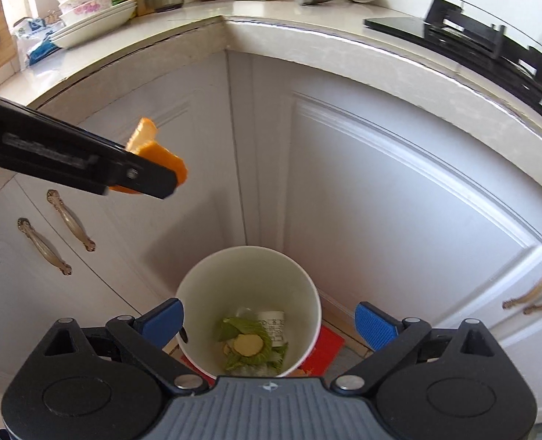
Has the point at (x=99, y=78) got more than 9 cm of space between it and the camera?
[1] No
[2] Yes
[2] Yes
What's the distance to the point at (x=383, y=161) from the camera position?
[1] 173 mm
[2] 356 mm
[2] 356 mm
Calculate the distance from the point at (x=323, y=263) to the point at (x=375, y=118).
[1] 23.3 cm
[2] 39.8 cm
[2] 39.8 cm
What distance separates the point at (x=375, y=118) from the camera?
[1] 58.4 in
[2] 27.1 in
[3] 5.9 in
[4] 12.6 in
[4] 12.6 in
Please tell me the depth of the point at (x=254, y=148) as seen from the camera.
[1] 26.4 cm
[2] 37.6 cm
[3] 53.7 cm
[3] 53.7 cm
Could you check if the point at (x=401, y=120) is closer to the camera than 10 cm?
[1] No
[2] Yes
[1] No
